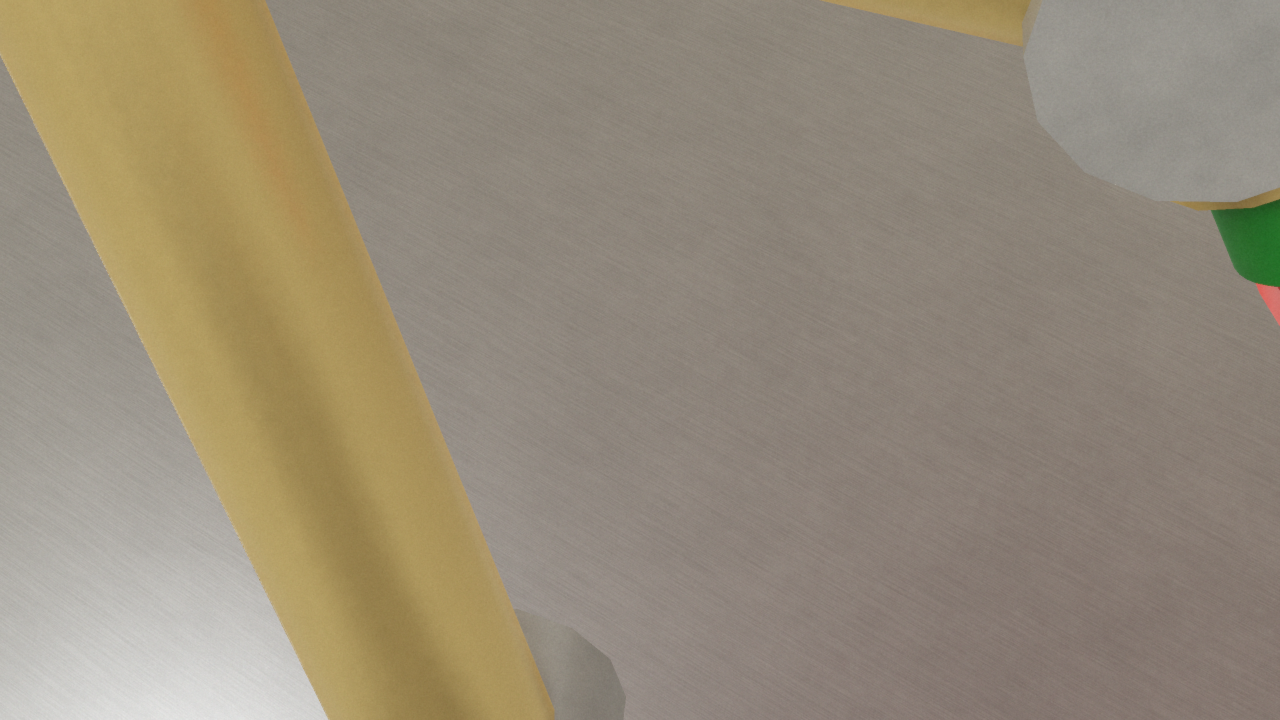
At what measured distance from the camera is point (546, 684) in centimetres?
106.3

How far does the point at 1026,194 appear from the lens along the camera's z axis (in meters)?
1.51

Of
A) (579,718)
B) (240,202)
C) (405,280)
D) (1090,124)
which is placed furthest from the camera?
(405,280)

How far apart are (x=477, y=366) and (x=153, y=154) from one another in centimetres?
61.3

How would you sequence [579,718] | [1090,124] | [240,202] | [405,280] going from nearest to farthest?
[1090,124] → [240,202] → [579,718] → [405,280]

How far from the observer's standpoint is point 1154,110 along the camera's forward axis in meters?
0.77

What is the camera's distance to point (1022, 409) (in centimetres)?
137.7

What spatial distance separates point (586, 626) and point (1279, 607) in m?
0.33

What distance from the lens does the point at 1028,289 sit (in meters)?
1.45

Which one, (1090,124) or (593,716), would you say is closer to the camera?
(1090,124)

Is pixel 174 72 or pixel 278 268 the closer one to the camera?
pixel 174 72

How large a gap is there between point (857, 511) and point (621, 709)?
0.26 m

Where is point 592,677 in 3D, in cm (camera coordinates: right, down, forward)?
(-2.0, 13.1, 108.4)

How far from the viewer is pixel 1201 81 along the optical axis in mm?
765

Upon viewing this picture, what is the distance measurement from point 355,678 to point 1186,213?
2.278 ft

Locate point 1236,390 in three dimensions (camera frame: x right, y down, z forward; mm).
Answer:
(313, 16, 1381)

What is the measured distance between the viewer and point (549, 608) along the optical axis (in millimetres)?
1285

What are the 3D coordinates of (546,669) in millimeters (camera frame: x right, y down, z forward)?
(-38, 125, 1068)

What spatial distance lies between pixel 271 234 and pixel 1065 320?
0.68 metres

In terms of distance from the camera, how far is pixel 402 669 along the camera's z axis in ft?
3.17

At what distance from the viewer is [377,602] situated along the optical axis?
94.4 cm

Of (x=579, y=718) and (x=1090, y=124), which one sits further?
(x=579, y=718)

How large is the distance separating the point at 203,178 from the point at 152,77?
4.0 cm
